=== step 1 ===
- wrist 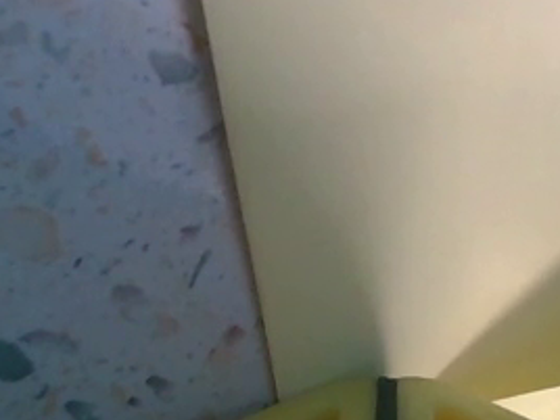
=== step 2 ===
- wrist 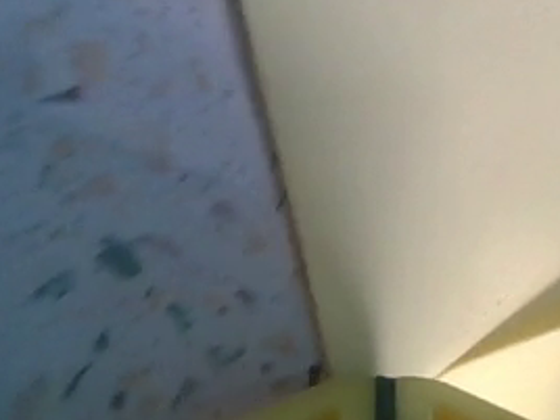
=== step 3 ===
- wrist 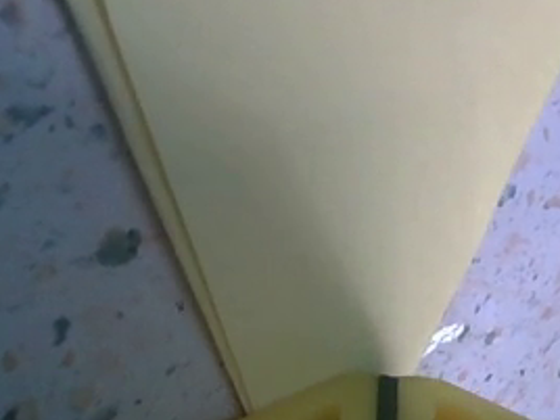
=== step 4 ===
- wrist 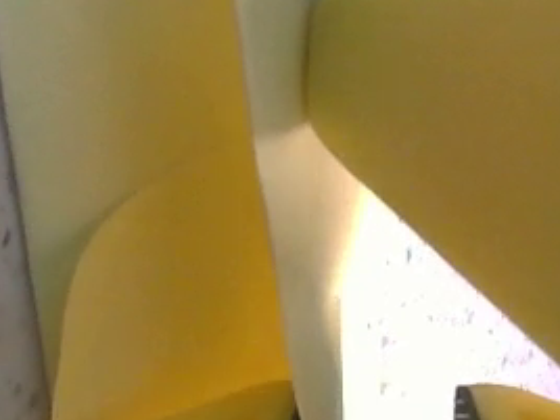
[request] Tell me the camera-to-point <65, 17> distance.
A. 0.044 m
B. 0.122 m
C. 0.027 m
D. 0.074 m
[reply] D
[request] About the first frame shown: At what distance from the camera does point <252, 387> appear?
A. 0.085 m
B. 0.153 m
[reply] A
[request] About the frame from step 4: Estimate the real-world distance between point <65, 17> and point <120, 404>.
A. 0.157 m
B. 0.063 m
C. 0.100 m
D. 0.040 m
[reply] D
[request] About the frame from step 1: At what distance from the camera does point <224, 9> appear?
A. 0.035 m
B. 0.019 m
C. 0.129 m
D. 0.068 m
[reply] D
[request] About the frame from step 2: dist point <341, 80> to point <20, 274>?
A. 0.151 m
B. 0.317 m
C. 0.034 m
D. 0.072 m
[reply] C
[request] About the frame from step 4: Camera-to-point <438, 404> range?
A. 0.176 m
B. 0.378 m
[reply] A
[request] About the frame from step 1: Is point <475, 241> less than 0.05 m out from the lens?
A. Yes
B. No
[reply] B
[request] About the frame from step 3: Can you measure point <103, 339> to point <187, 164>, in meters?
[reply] 0.016 m
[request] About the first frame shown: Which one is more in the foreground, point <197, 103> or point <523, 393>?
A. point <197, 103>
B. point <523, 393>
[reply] A
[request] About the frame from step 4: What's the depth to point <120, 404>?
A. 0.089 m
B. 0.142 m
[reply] A
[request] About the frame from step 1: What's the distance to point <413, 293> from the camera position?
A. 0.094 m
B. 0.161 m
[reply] A
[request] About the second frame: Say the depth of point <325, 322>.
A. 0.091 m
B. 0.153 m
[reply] A
